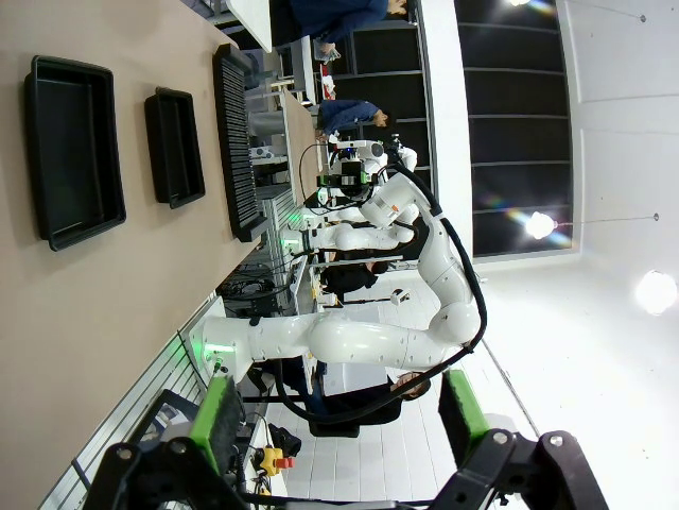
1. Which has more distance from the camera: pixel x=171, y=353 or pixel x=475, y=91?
pixel x=475, y=91
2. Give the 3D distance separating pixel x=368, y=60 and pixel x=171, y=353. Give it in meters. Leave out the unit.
5.49
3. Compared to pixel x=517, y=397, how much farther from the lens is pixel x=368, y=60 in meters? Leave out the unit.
2.07
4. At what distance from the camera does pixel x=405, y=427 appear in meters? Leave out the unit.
3.08
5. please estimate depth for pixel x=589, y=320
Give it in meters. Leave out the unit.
3.92
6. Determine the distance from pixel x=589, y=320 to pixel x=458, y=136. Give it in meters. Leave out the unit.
3.19
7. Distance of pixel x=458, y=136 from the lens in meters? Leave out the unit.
5.34
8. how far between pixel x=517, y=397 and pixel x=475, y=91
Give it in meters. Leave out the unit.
4.31
